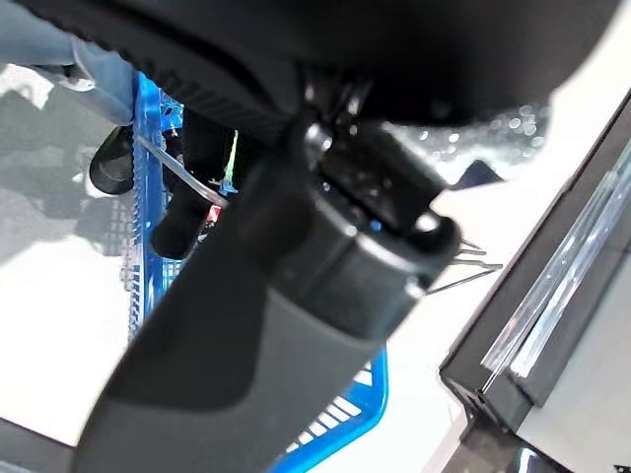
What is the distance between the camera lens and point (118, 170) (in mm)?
430

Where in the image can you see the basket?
(144, 246)

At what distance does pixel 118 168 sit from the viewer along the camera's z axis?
42.8 cm

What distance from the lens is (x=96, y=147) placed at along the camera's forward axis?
1.451 ft

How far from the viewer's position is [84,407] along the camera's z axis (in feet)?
1.597
